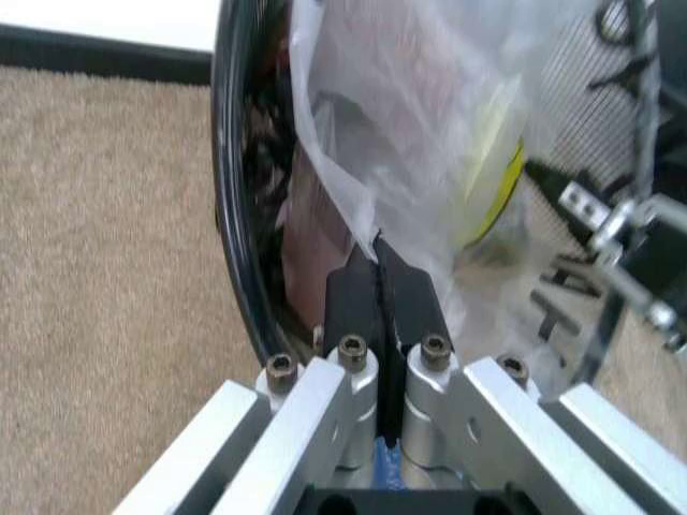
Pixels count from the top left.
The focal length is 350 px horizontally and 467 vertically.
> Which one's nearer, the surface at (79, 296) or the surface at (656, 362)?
the surface at (79, 296)
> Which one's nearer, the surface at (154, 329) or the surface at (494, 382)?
the surface at (494, 382)
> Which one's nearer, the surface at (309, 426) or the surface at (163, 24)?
the surface at (309, 426)
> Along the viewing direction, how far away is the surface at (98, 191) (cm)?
~41.9 centimetres
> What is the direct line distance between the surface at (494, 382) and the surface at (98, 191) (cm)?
~48.5 centimetres
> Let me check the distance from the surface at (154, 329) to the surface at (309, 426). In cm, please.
~39.9 centimetres
